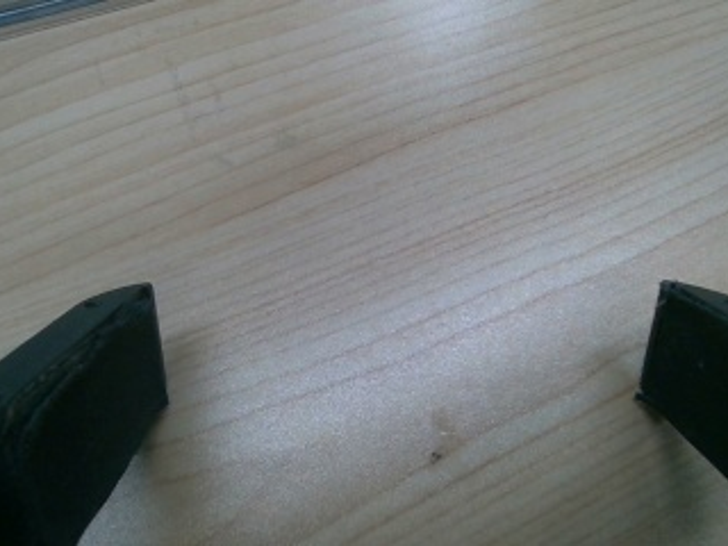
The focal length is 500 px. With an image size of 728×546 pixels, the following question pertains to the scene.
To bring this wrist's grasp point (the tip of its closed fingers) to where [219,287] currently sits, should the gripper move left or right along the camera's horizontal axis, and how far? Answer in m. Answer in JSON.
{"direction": "left", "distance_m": 0.038}

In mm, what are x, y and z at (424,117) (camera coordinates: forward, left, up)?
(129, -16, 41)

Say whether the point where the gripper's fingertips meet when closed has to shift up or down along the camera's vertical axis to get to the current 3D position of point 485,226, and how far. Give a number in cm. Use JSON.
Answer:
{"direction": "up", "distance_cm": 1.8}

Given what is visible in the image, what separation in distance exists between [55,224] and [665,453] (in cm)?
13.8

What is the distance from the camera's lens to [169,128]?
5.00 inches

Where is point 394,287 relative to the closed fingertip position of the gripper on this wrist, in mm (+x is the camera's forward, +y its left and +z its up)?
(-6, 0, 4)

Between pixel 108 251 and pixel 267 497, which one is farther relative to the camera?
pixel 108 251

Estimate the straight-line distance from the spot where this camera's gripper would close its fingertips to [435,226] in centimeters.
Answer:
2.1

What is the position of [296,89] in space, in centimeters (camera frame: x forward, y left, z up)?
(13.3, 1.8, 5.0)

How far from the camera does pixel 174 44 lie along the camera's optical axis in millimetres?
140

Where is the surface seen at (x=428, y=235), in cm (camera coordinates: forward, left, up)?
(11.3, -1.5, 0.9)

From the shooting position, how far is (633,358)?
0.332 feet

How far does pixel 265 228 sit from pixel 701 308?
8.4 cm

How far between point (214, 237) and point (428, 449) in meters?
0.065

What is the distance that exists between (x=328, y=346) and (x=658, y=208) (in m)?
0.084

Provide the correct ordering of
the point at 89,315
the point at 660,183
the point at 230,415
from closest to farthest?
the point at 89,315
the point at 230,415
the point at 660,183

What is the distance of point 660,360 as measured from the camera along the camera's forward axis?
0.268ft

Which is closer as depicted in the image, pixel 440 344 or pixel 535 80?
pixel 440 344

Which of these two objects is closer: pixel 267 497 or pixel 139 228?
pixel 267 497

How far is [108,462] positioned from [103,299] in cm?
2.5

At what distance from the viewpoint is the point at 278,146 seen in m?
0.125

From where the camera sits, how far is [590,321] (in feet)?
0.343

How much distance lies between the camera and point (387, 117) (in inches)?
5.08

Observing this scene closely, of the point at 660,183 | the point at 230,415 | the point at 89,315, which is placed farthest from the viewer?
the point at 660,183

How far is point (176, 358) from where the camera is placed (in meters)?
0.100

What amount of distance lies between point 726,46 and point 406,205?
0.107 meters

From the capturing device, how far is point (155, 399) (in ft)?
0.284
